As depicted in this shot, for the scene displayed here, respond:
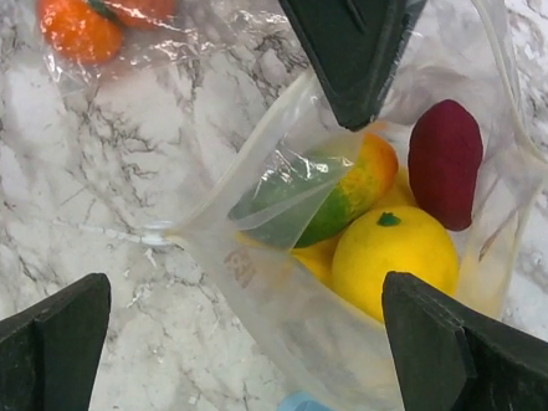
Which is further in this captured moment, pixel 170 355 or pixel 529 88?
pixel 529 88

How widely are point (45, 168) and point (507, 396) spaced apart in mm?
483

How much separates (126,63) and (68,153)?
0.107 metres

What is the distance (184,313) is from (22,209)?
7.60 inches

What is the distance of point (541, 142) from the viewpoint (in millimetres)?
432

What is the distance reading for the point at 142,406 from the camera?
0.402m

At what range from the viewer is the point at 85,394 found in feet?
0.410

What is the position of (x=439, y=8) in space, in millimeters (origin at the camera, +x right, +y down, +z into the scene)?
(69, -83, 208)

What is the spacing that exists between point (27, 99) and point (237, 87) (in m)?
0.220

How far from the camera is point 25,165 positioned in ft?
1.573

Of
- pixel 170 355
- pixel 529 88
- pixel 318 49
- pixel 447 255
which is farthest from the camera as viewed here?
pixel 529 88

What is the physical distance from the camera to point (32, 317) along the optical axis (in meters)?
0.103

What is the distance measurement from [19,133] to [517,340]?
1.679ft

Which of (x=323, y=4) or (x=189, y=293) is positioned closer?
(x=323, y=4)

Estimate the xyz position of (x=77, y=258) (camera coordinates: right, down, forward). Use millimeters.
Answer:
(-181, 49, 446)

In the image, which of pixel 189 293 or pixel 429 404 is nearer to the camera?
pixel 429 404

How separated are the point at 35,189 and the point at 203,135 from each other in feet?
0.564

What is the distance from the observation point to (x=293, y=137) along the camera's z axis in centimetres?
21.2

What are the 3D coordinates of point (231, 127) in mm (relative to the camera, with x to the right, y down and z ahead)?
(-40, -74, 467)

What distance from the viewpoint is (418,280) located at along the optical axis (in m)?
0.131

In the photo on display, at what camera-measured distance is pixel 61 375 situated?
0.109m

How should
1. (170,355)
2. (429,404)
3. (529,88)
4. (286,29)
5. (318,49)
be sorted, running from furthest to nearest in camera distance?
1. (286,29)
2. (529,88)
3. (170,355)
4. (318,49)
5. (429,404)

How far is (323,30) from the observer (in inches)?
7.85
